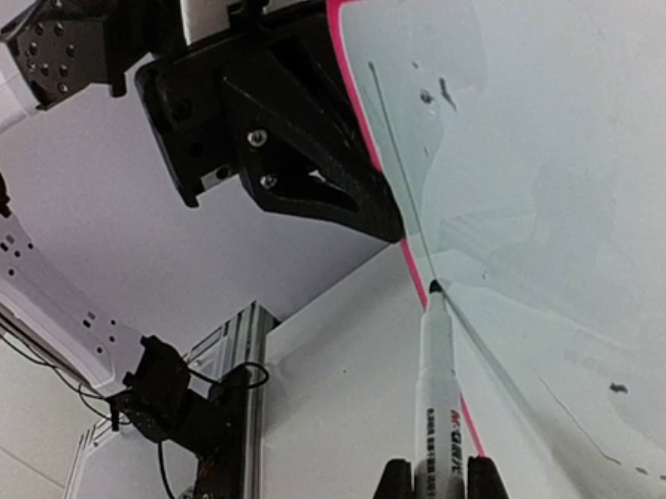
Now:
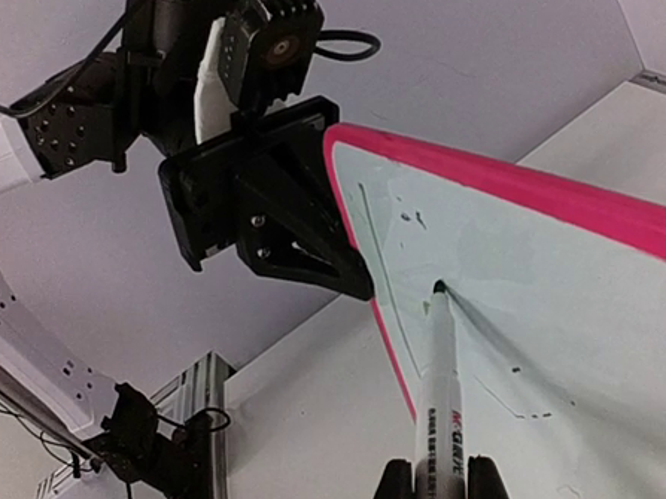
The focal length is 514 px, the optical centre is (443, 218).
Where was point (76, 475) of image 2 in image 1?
[115, 429]
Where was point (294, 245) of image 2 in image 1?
[312, 172]
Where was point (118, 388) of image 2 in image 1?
[144, 341]
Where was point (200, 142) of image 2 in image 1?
[189, 43]
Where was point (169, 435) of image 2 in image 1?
[203, 392]
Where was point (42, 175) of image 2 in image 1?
[37, 106]
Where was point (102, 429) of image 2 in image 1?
[124, 386]
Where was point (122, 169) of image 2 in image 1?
[122, 92]
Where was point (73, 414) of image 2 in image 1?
[94, 370]
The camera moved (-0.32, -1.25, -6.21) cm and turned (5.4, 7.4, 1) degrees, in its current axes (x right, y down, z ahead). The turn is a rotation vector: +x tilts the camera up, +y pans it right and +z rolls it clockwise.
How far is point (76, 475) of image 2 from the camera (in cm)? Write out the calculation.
In image 1: (115, 429)
Lens distortion: too large to triangulate
Depth ≈ 64.5 cm
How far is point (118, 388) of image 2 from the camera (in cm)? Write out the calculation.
In image 1: (144, 341)
Lens distortion: too large to triangulate
Depth ≈ 45.0 cm
